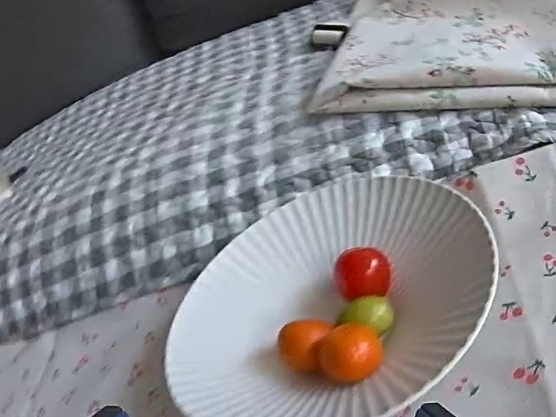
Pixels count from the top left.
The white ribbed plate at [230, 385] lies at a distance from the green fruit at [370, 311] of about 9.5 cm.
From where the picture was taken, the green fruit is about 34.0 cm away.
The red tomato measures 3.7 cm across.
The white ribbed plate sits 35.2 cm from the camera.
